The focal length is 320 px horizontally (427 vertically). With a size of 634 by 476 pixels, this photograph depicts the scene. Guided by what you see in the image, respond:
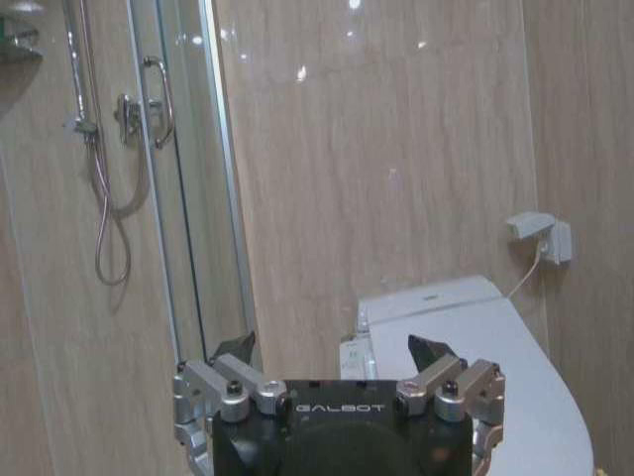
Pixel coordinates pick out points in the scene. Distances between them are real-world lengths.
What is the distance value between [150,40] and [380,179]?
792 mm

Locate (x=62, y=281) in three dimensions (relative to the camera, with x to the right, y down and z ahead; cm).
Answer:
(-97.9, 10.7, 121.8)

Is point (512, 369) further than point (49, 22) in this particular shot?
No

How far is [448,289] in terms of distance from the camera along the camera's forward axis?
0.975 metres

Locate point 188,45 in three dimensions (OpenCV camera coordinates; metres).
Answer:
(-0.480, -0.535, 1.160)

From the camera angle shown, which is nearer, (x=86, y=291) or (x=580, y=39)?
(x=580, y=39)

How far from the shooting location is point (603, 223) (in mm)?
894

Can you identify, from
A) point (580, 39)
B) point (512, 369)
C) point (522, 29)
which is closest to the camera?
point (512, 369)

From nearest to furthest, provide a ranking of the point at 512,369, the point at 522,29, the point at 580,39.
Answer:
the point at 512,369
the point at 580,39
the point at 522,29

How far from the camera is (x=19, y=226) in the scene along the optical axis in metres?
1.226

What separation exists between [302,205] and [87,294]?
0.848 meters

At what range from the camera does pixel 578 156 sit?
3.134ft

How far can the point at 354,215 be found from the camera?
1174 mm

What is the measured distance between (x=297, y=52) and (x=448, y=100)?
0.549 meters

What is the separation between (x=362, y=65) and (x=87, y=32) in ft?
3.337

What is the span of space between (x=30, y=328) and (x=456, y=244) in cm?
161.7

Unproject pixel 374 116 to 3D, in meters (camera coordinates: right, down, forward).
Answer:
(0.188, -0.337, 1.146)

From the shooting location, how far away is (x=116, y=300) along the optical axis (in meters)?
1.201

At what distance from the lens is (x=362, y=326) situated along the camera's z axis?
99.5cm

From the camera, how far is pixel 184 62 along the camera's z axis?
1.162 m

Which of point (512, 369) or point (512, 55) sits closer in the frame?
point (512, 369)

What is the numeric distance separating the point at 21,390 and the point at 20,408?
5.1cm

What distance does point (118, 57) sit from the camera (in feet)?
3.911
